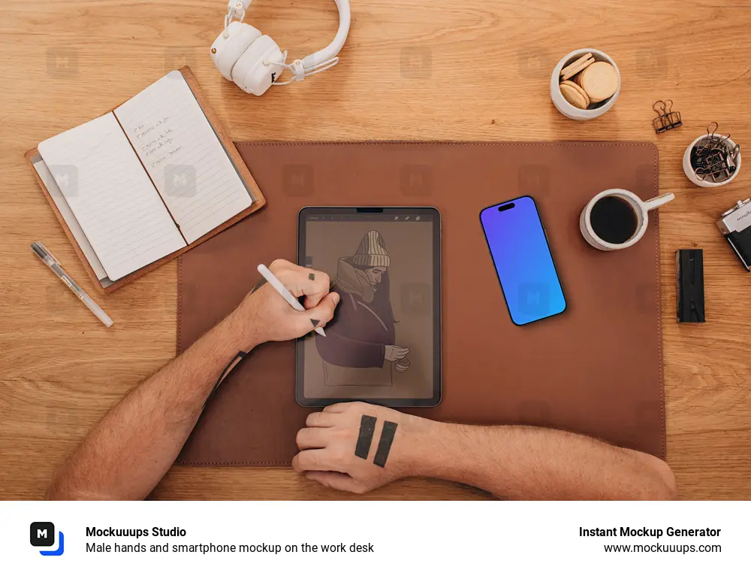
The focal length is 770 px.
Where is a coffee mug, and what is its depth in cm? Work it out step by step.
Location: (617, 218)
Edge pixels: (581, 233), (674, 195)
Size in pixels = √((674 − 581)² + (233 − 195)²) = 100 px
Actual size ≈ 11.9 cm
Distance from the camera = focal length × actual size / size in pixels = 770 × 11.9 / 100 = 91.6 cm
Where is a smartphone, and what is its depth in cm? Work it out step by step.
Location: (522, 259)
Edge pixels: (504, 202), (540, 319)
Size in pixels = √((540 − 504)² + (319 − 202)²) = 122 px
Actual size ≈ 15.0 cm
Distance from the camera = focal length × actual size / size in pixels = 770 × 15.0 / 122 = 94.7 cm
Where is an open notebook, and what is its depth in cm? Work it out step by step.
Location: (144, 180)
Edge pixels: (61, 221), (230, 142)
Size in pixels = √((230 − 61)² + (221 − 142)²) = 187 px
Actual size ≈ 22.8 cm
Distance from the camera = focal length × actual size / size in pixels = 770 × 22.8 / 187 = 93.9 cm
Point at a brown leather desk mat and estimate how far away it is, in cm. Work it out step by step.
Location: (478, 326)
Edge pixels: (181, 292), (658, 292)
Size in pixels = 658 − 181 = 477 px
Actual size ≈ 58.6 cm
Distance from the camera = focal length × actual size / size in pixels = 770 × 58.6 / 477 = 94.6 cm
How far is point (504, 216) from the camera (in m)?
0.946
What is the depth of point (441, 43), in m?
0.956
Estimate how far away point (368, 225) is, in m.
0.943
